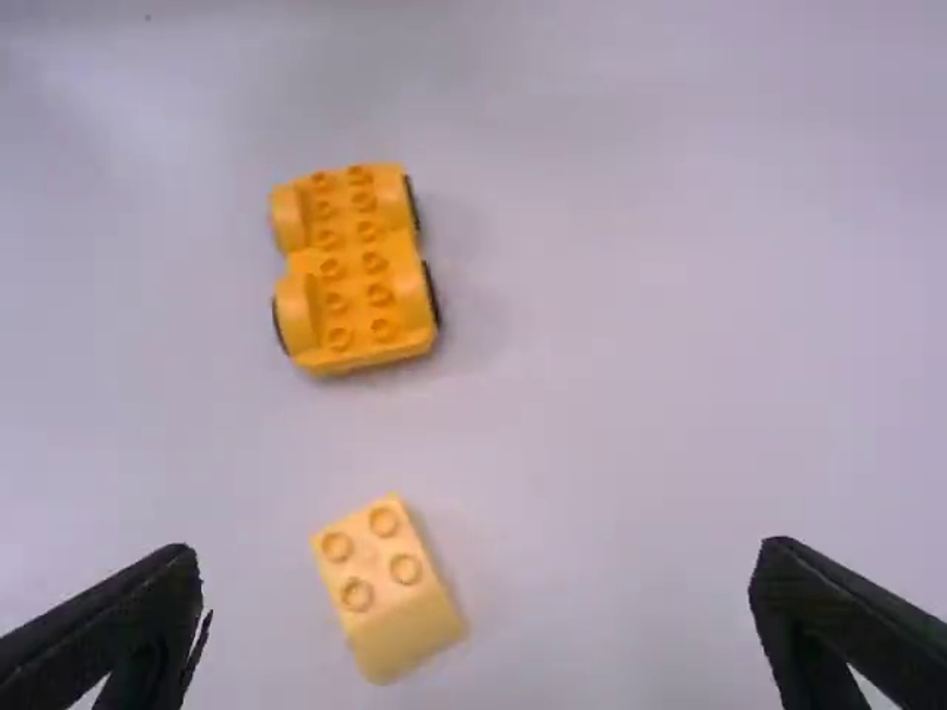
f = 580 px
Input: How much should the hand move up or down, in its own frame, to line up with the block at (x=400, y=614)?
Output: Down: 0.072 m
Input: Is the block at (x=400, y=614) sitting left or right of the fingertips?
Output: Left
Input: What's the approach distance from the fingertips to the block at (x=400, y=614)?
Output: 0.053 m
